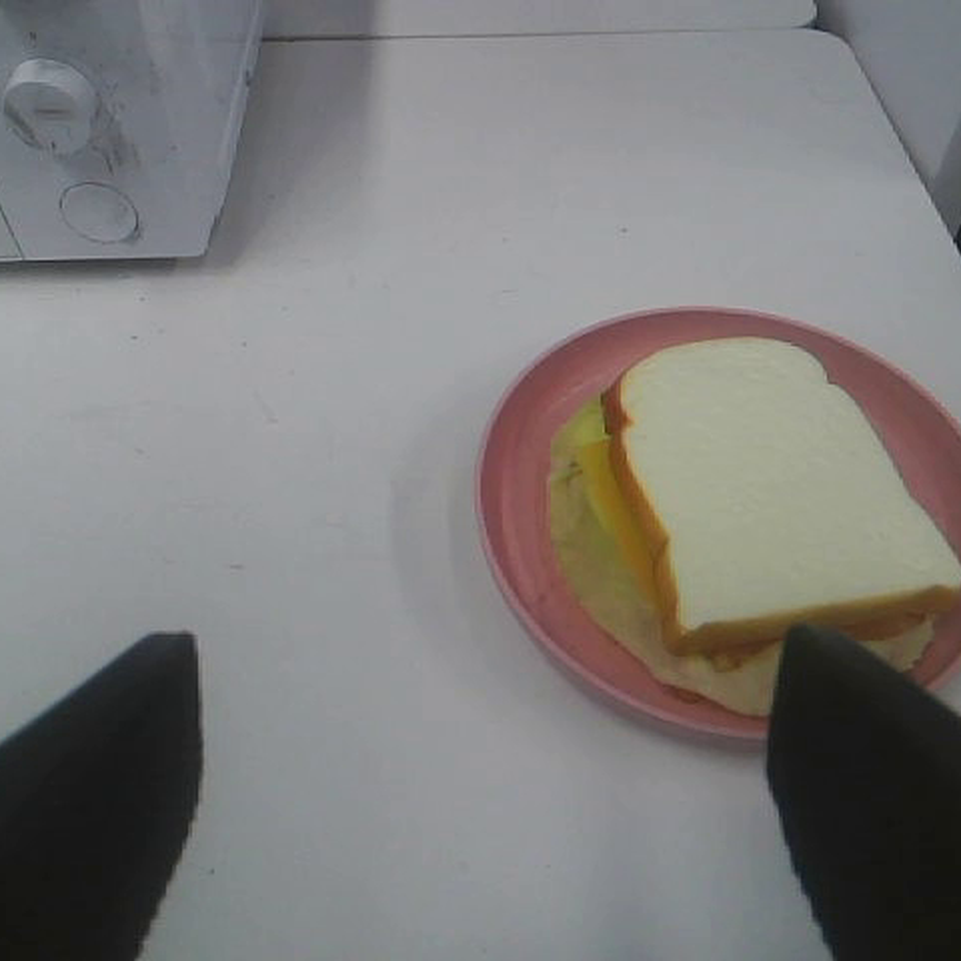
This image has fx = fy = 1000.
### If the arm reached for the image centre instead of the sandwich at pixel 771,495, which way would it need to shift to reach the sandwich at pixel 771,495, right or left?
A: left B: right
B: right

### Could the gripper sweep through the whole right half of the photo and hit the sandwich at pixel 771,495?
A: yes B: no
A: yes

